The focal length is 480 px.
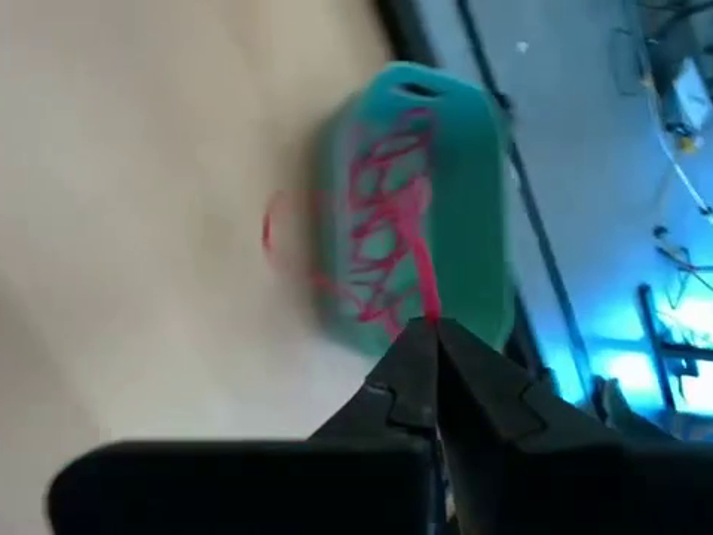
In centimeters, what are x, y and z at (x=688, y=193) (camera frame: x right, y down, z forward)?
(188.6, -41.8, 262.5)

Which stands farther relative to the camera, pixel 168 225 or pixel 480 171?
pixel 480 171

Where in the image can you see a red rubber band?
(415,254)

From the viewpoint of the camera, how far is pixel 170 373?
23.7 centimetres

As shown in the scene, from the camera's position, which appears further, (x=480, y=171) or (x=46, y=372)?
(x=480, y=171)

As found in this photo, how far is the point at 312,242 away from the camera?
0.28 metres

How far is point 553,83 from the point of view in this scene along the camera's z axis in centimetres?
186.8

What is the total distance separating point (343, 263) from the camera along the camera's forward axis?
0.838ft

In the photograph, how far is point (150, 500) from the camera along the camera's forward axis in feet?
0.12

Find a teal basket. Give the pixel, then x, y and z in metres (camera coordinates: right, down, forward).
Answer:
(482,177), at (0.080, -0.057, 0.305)

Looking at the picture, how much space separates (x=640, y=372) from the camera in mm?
2211

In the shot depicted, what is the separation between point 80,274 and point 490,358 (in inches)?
7.79

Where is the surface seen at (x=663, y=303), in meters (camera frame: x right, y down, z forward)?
(1.565, 0.186, 2.370)

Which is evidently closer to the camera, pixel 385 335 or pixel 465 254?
pixel 385 335

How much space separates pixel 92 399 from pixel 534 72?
1941 millimetres

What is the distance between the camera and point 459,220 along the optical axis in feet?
1.04

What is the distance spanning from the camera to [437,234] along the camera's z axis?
32.4 cm

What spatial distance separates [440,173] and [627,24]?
2.55 meters

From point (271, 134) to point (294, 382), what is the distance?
5.50 inches
